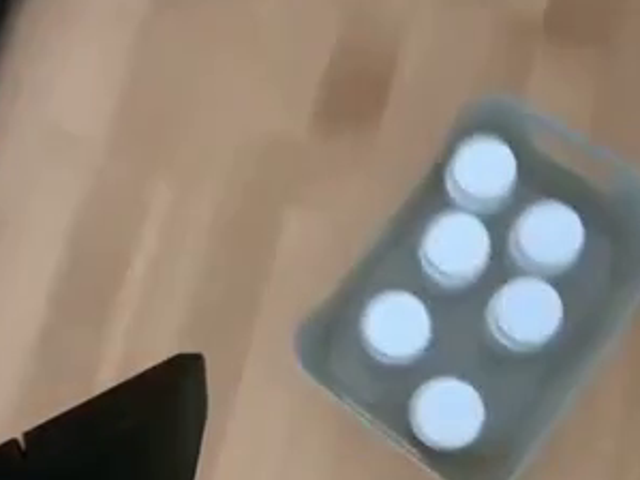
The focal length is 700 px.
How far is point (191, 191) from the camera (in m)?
0.48
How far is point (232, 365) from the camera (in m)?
0.45
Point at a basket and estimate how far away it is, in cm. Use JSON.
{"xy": [630, 211], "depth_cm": 44.2}
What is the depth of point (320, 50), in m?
0.50
